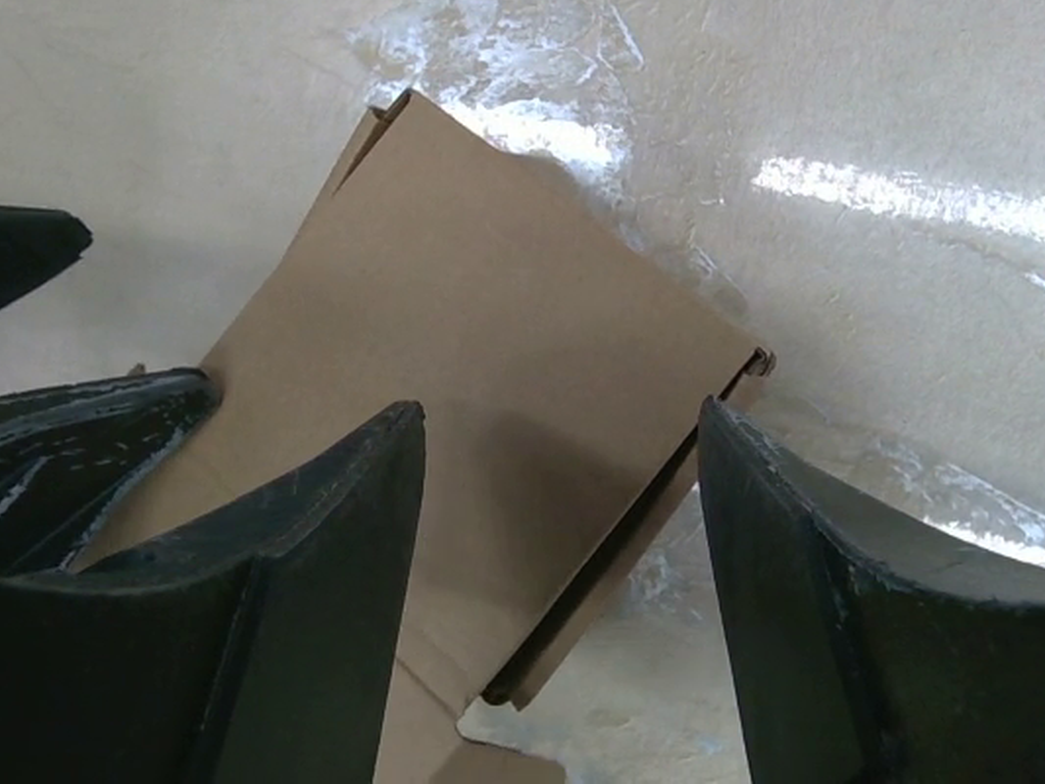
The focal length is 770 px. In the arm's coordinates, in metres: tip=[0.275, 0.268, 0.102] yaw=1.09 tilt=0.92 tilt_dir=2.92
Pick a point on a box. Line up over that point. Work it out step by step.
Box: pixel (446, 279)
Spot straight below the gripper: (590, 406)
Gap right in the picture ≈ -0.034 m
Gap up in the picture ≈ 0.028 m
Picture right, in the arm's axes = (cos(yaw), sin(yaw)) = (cos(1.09), sin(1.09)) = (0.462, 0.887)
Picture up, in the arm's axes = (-sin(yaw), cos(yaw)) = (-0.887, 0.462)
Move = gap right × picture right + gap up × picture up = -0.034 × (0.462, 0.887) + 0.028 × (-0.887, 0.462) = (-0.041, -0.017) m
Target = tip + move = (0.275, 0.268) + (-0.041, -0.017) = (0.234, 0.251) m
Length of the move = √((-0.041)² + (-0.017)²) = 0.044 m
Lined up to begin with (within 0.02 m)? 0.044 ≥ 0.02, so no
